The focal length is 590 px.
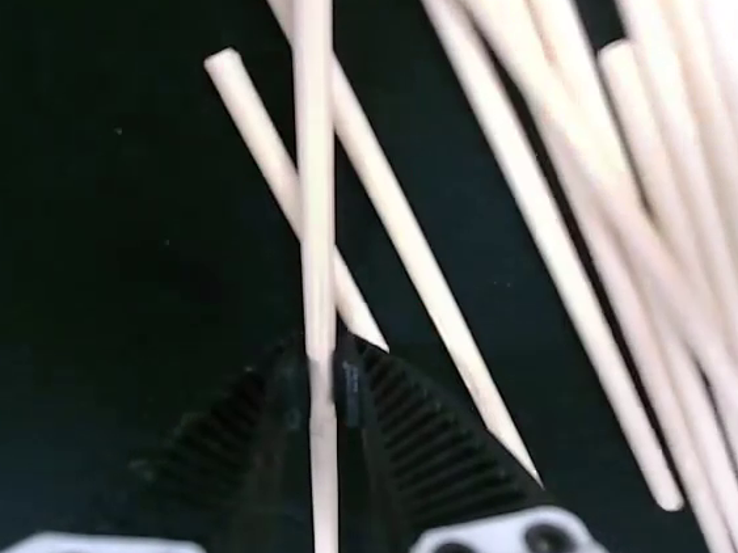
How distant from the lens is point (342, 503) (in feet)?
0.498

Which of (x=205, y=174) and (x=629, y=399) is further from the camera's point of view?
(x=629, y=399)

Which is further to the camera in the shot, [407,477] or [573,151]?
[573,151]

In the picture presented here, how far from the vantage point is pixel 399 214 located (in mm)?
118

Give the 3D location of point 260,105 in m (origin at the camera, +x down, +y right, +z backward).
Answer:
(-0.031, -0.020, -0.108)

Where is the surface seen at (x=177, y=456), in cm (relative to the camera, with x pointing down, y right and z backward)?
(2.8, -3.0, -9.3)

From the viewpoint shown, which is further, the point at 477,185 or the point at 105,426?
the point at 105,426

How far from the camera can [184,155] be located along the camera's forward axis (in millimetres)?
112

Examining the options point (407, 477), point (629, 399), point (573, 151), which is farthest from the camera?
point (629, 399)

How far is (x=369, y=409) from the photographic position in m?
0.107

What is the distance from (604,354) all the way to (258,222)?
0.264ft

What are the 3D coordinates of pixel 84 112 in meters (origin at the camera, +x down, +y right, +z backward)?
(-0.030, -0.052, -0.108)

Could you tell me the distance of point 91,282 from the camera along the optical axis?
0.124 meters

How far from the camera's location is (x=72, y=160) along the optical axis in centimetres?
11.3

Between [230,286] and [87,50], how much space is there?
51mm

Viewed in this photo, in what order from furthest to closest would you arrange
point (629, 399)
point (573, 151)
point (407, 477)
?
point (629, 399) → point (573, 151) → point (407, 477)

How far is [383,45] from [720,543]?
6.12 inches

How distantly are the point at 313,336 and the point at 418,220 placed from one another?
0.033m

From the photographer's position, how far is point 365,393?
0.111 m

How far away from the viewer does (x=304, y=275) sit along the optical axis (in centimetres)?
12.3

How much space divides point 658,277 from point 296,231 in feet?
0.245

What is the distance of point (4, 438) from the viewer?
0.143m

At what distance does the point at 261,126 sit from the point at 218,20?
1.9 centimetres
